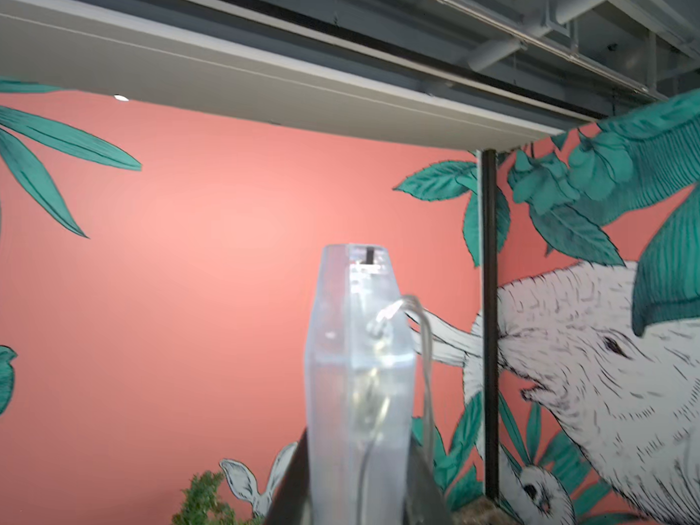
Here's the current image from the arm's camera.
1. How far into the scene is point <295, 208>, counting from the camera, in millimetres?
747 mm
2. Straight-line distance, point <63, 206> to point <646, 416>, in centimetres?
113.5 cm
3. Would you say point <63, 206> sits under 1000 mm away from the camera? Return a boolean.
True
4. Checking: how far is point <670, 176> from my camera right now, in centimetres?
61.5 cm
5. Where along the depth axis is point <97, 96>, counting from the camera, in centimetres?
57.1 cm
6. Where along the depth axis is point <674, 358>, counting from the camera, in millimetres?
630 mm
